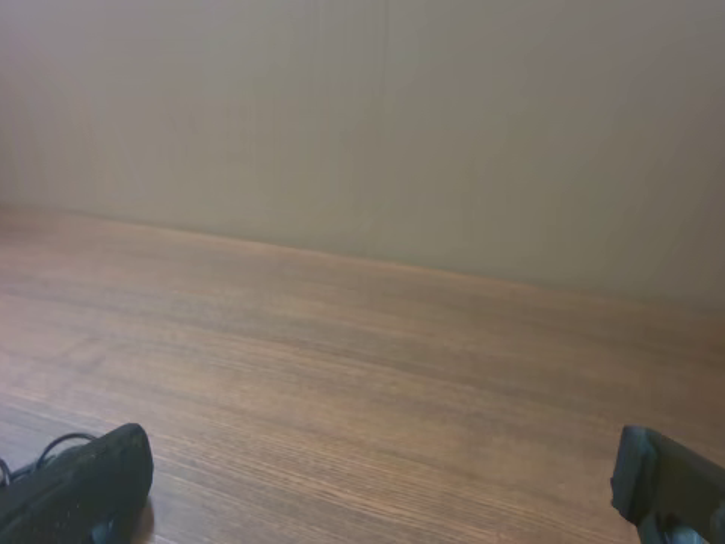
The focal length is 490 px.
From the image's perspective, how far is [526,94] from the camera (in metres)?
0.535

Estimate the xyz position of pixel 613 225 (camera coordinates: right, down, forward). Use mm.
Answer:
(294, -54, 554)

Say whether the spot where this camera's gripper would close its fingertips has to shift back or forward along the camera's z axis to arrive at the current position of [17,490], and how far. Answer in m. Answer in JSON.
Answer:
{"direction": "back", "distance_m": 0.027}

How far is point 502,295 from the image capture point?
0.570 metres

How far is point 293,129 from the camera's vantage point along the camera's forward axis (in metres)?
0.647

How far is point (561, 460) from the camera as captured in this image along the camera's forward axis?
340mm

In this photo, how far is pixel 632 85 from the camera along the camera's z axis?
0.496 m

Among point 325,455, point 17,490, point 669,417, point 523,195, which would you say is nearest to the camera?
point 17,490

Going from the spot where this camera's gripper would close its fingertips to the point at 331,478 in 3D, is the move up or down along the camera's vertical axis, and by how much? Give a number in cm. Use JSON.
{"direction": "down", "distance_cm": 10.4}

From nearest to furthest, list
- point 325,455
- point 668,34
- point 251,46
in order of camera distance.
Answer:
point 325,455 < point 668,34 < point 251,46

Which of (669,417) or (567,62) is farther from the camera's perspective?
(567,62)

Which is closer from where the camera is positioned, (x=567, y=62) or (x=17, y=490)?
(x=17, y=490)

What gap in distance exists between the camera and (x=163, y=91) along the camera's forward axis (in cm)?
69.3

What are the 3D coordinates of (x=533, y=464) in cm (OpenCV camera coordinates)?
(12.0, 13.5, 33.6)

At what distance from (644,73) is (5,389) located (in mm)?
663

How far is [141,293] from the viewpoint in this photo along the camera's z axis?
0.575 m

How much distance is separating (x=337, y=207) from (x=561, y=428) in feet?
1.343

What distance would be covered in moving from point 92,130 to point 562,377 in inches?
29.14

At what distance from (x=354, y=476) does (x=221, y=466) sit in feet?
0.300

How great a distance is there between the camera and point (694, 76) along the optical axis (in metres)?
0.474

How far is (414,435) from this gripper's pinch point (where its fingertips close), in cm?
28.5

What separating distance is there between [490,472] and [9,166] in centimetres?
90.7

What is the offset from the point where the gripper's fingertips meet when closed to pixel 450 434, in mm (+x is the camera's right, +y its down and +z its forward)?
(61, 88, 271)

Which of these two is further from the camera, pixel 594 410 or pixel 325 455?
pixel 594 410

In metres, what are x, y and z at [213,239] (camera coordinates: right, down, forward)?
(-0.217, -0.048, 0.733)

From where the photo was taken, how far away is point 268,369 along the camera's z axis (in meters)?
0.442

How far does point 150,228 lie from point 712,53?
2.480 ft
